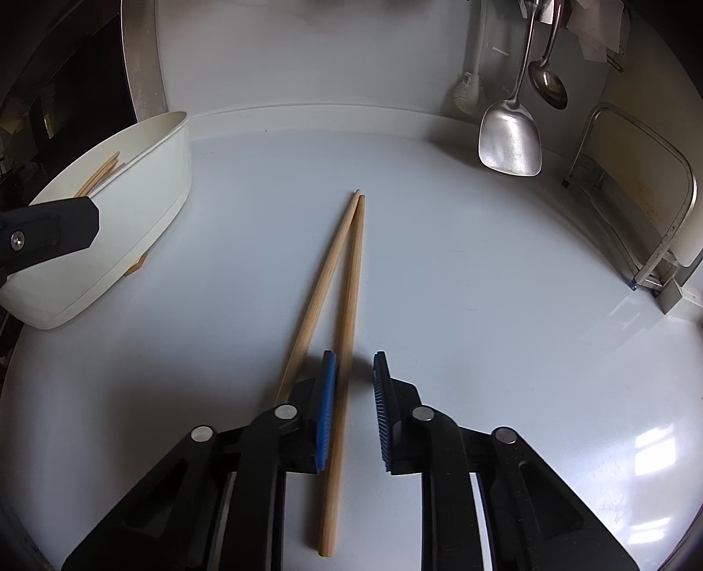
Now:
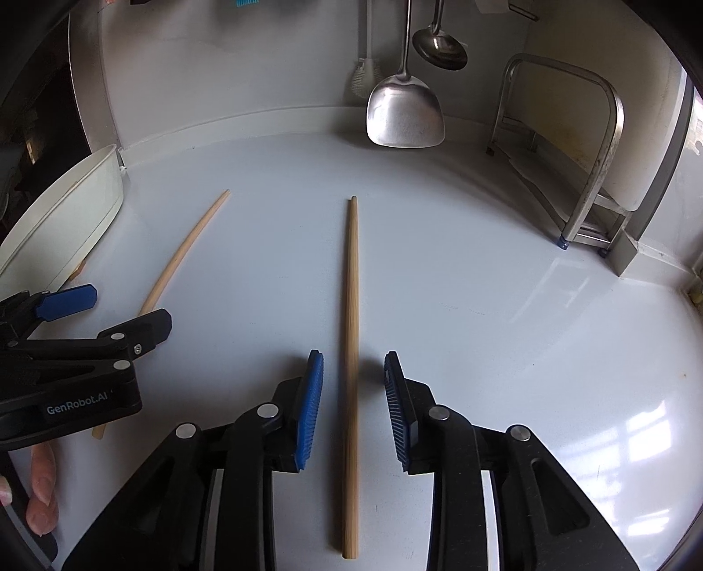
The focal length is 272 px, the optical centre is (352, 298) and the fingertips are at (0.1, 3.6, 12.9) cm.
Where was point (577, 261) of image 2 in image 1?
[634, 298]
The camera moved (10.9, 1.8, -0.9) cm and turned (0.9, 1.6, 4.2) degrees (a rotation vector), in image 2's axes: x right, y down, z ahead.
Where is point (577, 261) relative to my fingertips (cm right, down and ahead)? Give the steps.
In image 1: (634, 298)
Lens distortion: too large to triangulate
Depth by eye ~ 18.7 cm
Right of the camera ~ 21.1 cm
Down from the camera ~ -3.5 cm
Offset = (right, down, depth) - fingertips = (21.1, -3.5, 18.7) - (0.1, 3.6, 12.9) = (21.0, -7.1, 5.8) cm
Would closing now pinch that exact spot? no
